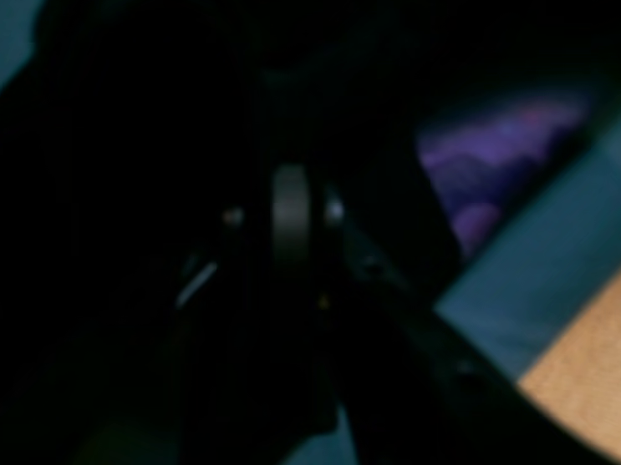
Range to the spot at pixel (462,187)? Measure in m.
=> Approx. 0.167 meters.
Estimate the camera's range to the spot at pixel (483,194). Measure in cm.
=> Approx. 16.7 centimeters.
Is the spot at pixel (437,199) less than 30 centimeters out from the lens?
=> Yes.
